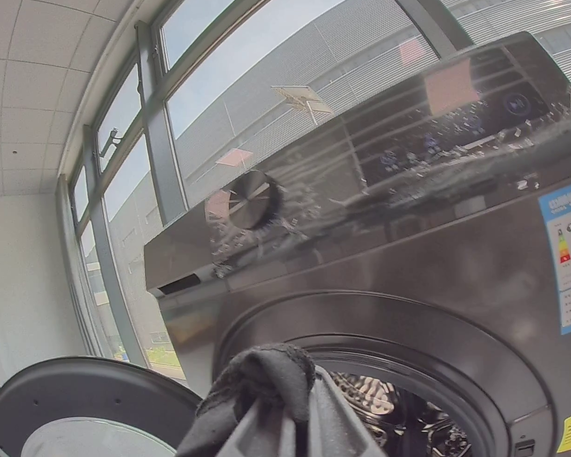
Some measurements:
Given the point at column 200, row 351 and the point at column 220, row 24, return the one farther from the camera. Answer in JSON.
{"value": "point at column 220, row 24"}
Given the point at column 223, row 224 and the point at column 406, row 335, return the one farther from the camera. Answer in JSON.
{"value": "point at column 223, row 224"}
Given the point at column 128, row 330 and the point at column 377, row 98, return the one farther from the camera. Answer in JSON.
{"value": "point at column 128, row 330"}
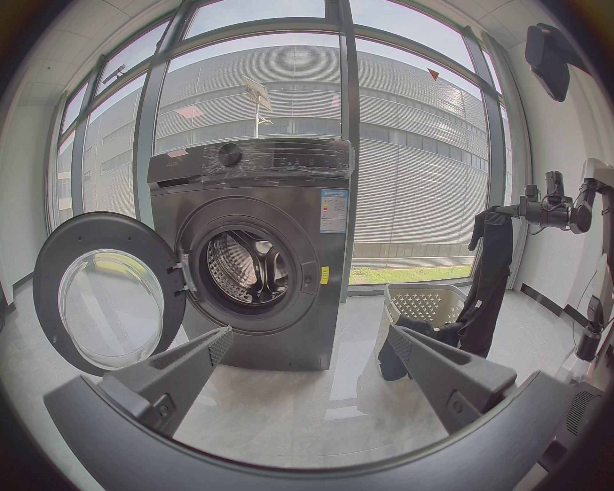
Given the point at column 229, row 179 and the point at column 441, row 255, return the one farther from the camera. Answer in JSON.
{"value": "point at column 441, row 255"}
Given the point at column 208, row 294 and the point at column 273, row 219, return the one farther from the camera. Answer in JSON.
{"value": "point at column 208, row 294"}
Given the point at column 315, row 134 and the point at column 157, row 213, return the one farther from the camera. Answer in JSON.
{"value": "point at column 315, row 134"}
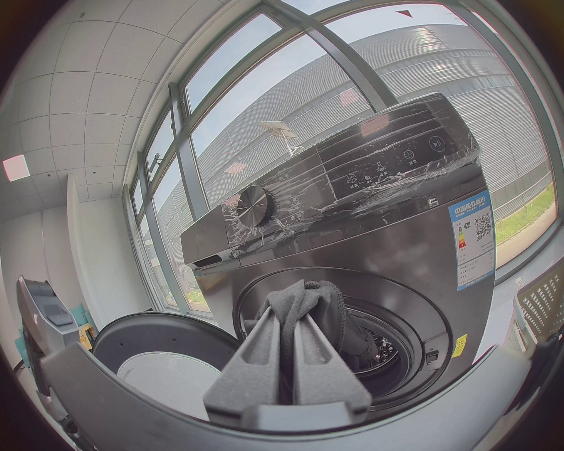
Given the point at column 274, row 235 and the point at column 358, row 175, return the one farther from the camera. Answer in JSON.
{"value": "point at column 274, row 235"}
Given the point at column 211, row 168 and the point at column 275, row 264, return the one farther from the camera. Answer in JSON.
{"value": "point at column 211, row 168"}
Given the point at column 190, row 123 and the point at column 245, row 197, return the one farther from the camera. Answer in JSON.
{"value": "point at column 190, row 123"}
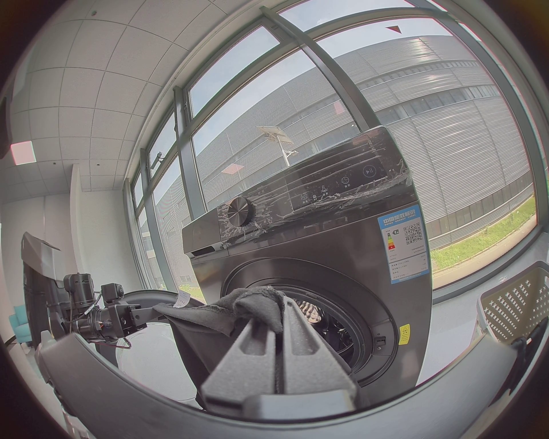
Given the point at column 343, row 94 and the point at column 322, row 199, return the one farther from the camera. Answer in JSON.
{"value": "point at column 343, row 94"}
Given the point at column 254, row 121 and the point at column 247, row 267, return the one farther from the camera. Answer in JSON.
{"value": "point at column 254, row 121"}
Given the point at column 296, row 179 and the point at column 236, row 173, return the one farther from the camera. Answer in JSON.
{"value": "point at column 236, row 173"}
